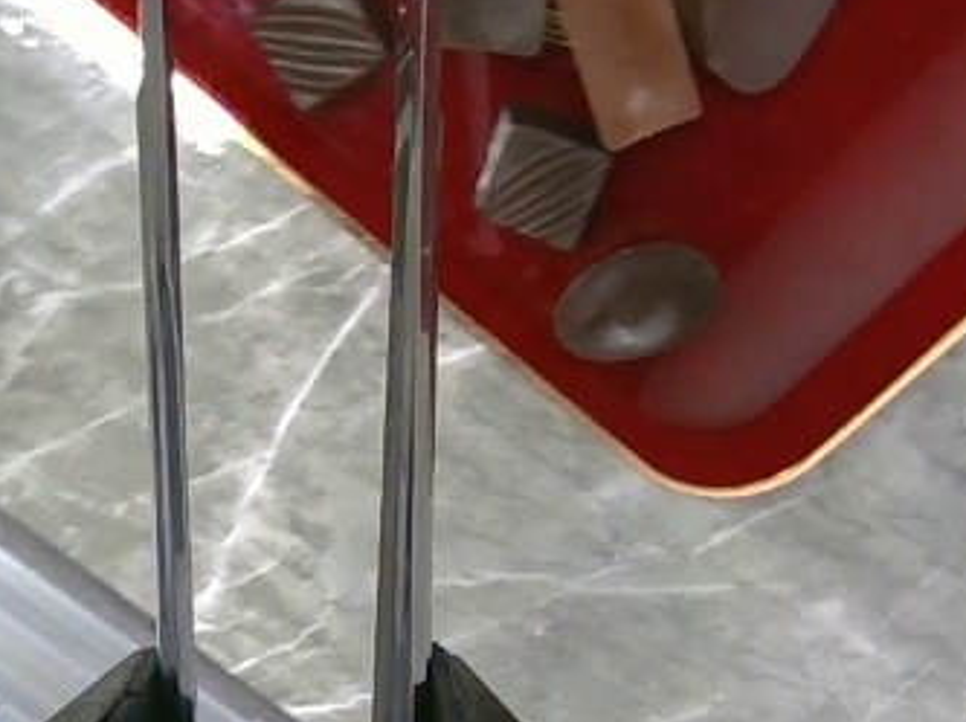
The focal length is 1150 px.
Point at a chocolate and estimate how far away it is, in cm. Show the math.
Location: (541, 172)
Opposite edges: (484, 155), (595, 198)
Size in the image = sqrt((595 - 484)^2 + (198 - 155)^2) = 119 px
Actual size ≈ 2.6 cm
Distance = focal length * actual size / size in the image = 1150 * 2.6 / 119 = 25.1 cm
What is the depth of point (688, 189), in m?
0.260
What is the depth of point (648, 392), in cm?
28.0
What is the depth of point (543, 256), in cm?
26.6
